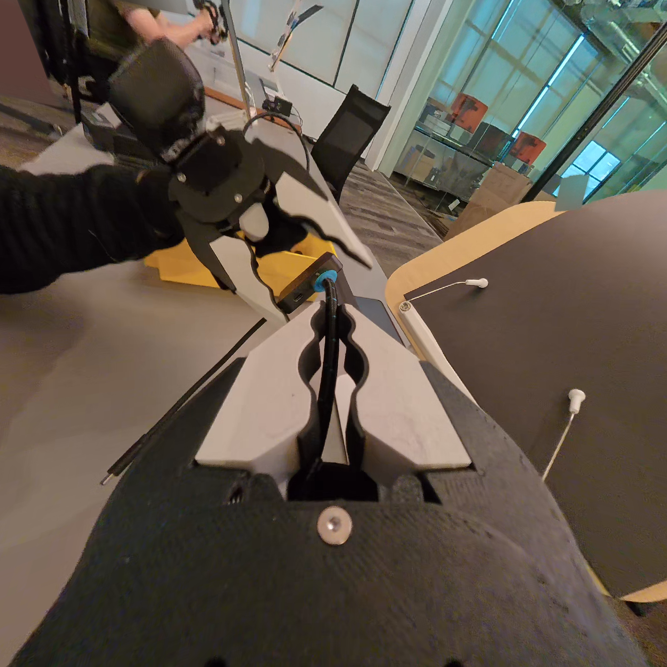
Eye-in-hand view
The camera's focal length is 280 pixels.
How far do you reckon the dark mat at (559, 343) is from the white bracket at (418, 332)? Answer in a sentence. Between the dark mat at (559, 343) and the white bracket at (418, 332), the distance is 12.5 centimeters.
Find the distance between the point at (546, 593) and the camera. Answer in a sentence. The range from the camera to the point at (546, 593) is 4.2 centimeters.
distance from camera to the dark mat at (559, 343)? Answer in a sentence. The dark mat at (559, 343) lies at roughly 25.8 centimeters from the camera.
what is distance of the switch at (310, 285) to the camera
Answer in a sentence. The switch at (310, 285) has a depth from the camera of 20.8 centimeters.
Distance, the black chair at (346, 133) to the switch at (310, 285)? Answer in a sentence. The direct distance between the black chair at (346, 133) and the switch at (310, 285) works out to 169.6 centimeters.
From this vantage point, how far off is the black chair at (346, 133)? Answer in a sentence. The black chair at (346, 133) appears at a camera distance of 153.1 centimeters.
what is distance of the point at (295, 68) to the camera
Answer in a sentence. The camera sees the point at (295, 68) at a depth of 398.2 centimeters.
